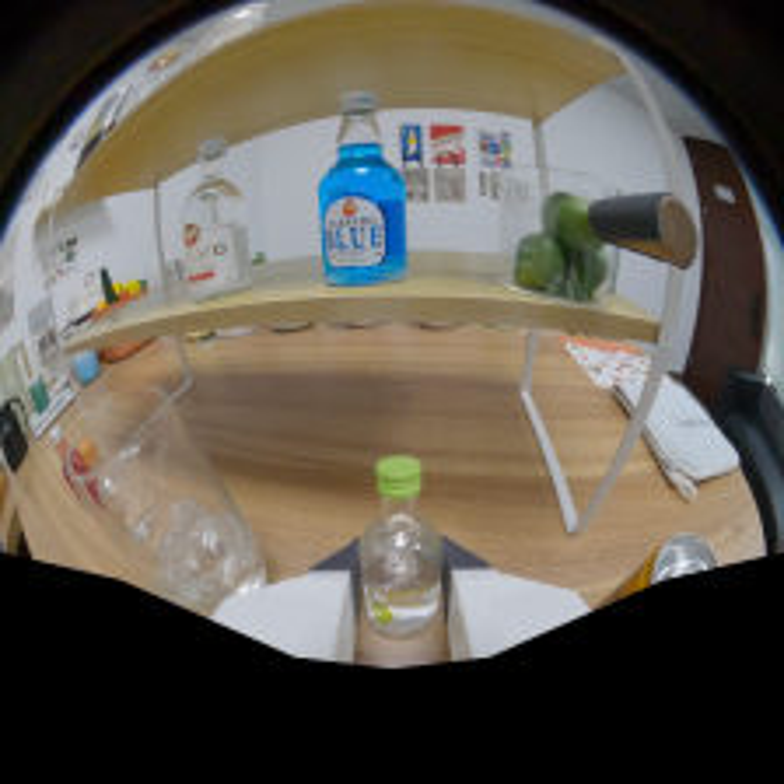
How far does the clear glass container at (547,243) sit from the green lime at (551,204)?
16 millimetres
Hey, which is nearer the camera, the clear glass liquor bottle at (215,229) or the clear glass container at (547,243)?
the clear glass container
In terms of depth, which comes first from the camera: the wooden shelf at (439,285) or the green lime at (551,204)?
the green lime
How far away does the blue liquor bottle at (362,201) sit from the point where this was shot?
104 millimetres
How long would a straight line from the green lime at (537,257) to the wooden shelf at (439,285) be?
44 millimetres
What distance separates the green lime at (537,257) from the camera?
101 millimetres
